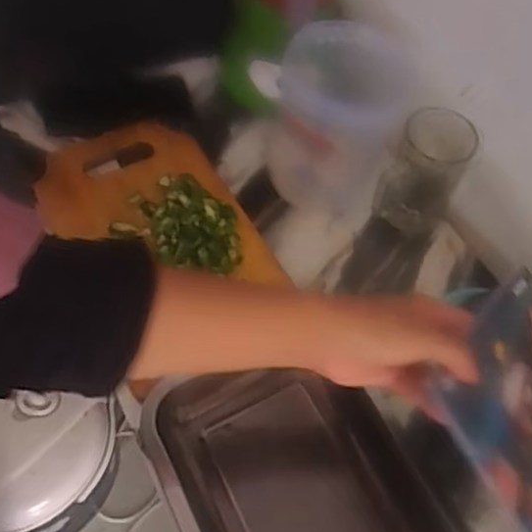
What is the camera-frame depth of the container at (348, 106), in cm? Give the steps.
Edge pixels: (338, 20), (338, 216)
Actual size parallel to the image plane ≈ 21.0 cm
Size in the image = 216 - 20 = 196 px
Focal length ≈ 630 px
Depth = focal length * actual size / size in the image = 630 * 21.0 / 196 = 67.5 cm
